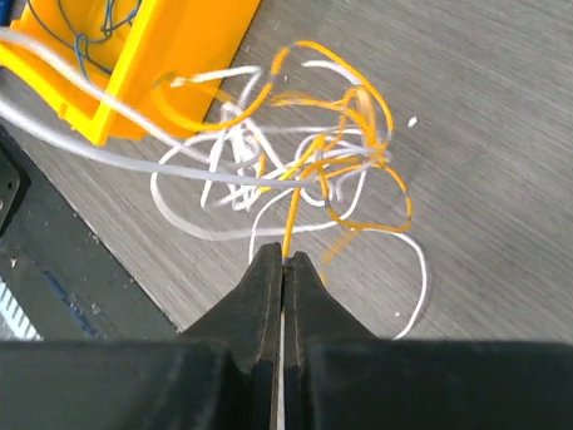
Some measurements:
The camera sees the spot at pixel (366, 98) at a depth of 25.3cm.
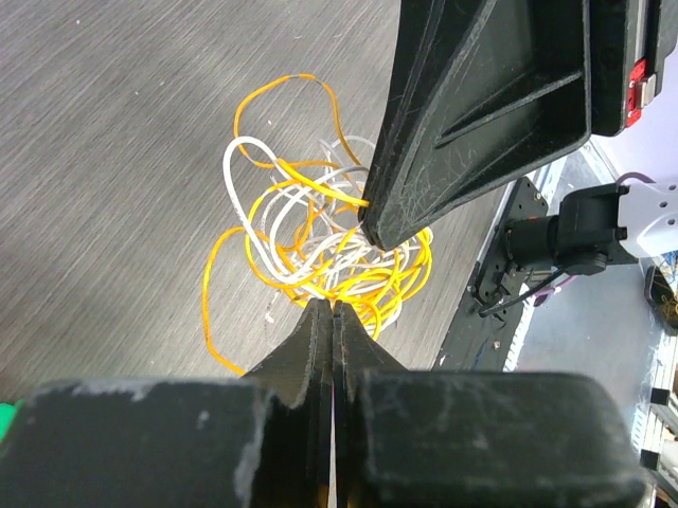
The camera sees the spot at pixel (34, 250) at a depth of 26.5cm.
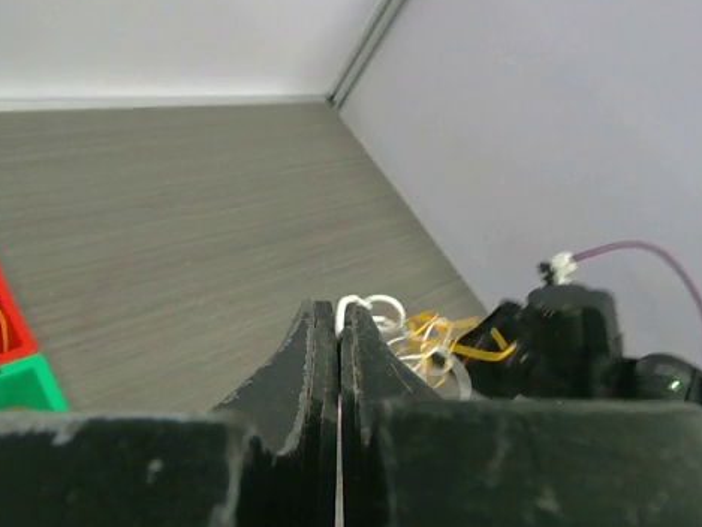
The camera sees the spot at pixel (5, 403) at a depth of 46.9cm.
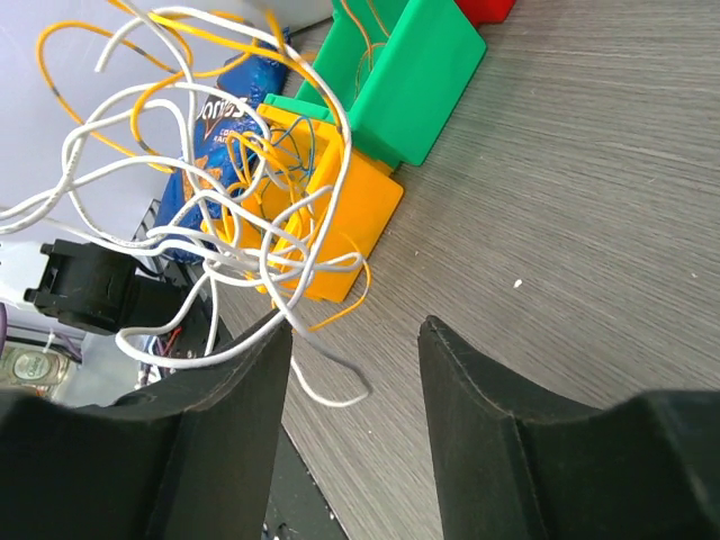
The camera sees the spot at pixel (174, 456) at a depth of 5.7cm.
